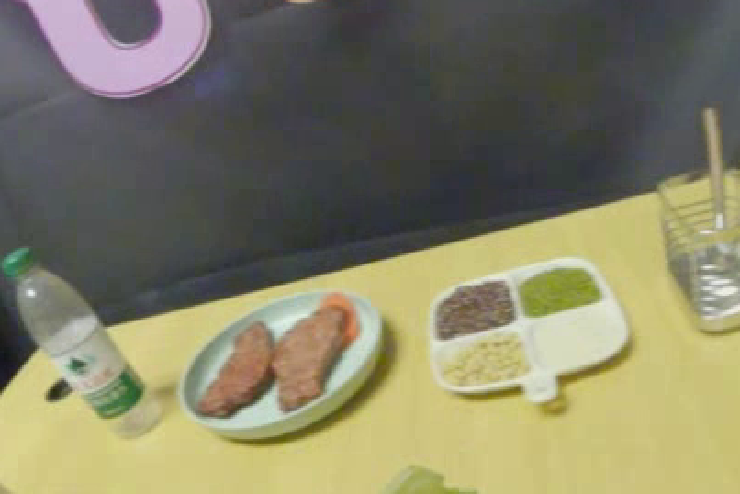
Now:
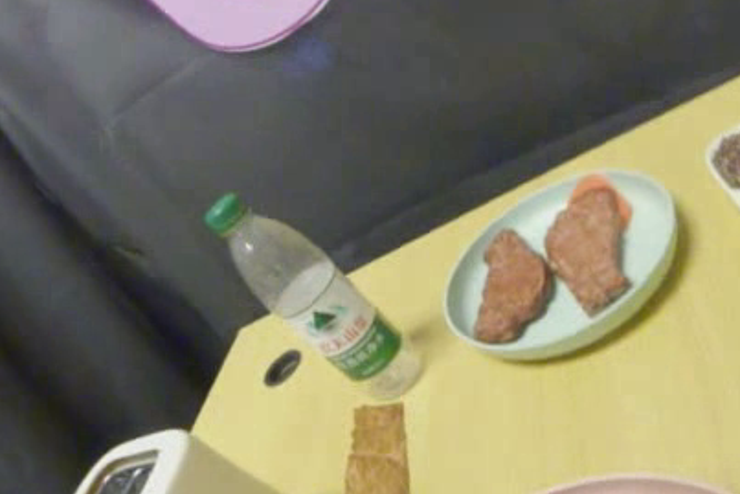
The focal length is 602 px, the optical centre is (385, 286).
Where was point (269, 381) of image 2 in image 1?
[49, 396]
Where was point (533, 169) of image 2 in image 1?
[308, 270]
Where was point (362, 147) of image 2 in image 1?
[178, 208]
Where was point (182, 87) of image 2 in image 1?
[45, 114]
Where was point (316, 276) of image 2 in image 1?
[81, 327]
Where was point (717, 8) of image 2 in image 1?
[531, 150]
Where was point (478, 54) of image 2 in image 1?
[298, 149]
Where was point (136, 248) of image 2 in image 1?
out of view
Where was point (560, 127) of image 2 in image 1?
[354, 228]
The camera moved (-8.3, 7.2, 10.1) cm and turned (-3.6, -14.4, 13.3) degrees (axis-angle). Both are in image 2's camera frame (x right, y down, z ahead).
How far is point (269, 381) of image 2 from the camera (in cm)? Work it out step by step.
Match in image 1: (49, 396)
Lens distortion: too large to triangulate
Depth by eye ≈ 66.4 cm
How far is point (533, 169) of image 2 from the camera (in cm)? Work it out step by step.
Match in image 1: (308, 270)
Lens distortion: too large to triangulate
Depth by eye ≈ 74.8 cm
